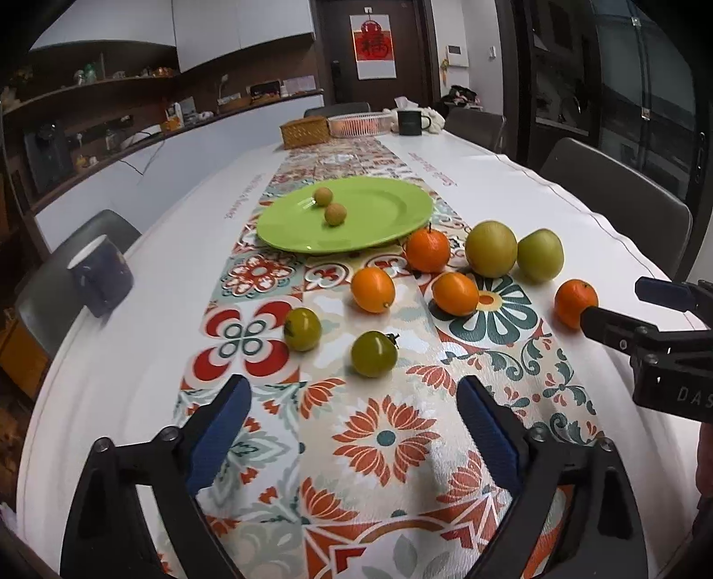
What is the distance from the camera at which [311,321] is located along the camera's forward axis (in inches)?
7.18

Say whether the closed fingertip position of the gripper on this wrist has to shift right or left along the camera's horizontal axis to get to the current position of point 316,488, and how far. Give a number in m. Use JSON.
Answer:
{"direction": "left", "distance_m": 0.020}

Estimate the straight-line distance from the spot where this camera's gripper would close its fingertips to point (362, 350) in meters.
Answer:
0.031

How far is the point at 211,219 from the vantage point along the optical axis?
0.428 meters

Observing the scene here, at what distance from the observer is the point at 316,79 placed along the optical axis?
63.07 inches

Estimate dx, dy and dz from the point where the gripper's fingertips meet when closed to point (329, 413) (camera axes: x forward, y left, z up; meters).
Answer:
(0.024, 0.014, -0.032)

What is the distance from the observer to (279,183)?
51.3 cm

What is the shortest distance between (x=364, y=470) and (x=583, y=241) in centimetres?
37.5

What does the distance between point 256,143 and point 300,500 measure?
2154 mm

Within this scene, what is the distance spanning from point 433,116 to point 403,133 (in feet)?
0.684

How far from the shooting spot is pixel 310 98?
153.7cm

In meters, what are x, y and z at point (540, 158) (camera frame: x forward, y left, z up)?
(1.517, -1.429, 1.103)

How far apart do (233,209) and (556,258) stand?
0.483 meters

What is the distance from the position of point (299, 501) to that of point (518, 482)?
112 millimetres

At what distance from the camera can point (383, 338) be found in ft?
0.539

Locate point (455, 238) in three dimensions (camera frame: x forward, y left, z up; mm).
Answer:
(281, -112, 70)

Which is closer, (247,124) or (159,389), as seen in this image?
(159,389)

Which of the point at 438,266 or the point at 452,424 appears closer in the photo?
the point at 452,424

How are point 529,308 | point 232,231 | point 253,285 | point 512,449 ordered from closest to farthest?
point 512,449 → point 529,308 → point 253,285 → point 232,231

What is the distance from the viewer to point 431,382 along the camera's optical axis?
0.162 meters

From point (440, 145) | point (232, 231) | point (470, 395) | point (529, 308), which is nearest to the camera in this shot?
point (470, 395)

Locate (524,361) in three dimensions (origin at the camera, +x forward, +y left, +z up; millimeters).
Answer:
(160, -119, -41)

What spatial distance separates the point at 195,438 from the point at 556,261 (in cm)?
26.7

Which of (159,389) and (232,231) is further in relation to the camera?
(232,231)

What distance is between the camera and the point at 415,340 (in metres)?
0.188

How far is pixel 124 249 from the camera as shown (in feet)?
1.413

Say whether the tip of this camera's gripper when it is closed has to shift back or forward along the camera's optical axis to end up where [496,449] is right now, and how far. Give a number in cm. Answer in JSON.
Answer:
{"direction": "back", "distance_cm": 6.2}
